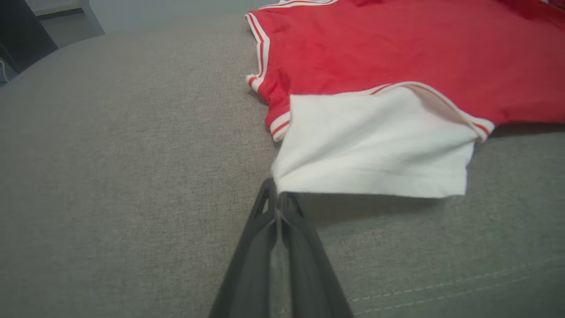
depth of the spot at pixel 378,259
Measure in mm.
127 mm
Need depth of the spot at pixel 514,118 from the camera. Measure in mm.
153 mm
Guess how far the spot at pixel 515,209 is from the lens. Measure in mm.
136 mm
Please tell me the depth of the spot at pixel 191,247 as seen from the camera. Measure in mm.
130 mm
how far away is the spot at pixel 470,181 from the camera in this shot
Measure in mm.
144 mm
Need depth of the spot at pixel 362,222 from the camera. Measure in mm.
134 mm
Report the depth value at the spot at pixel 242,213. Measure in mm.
139 mm
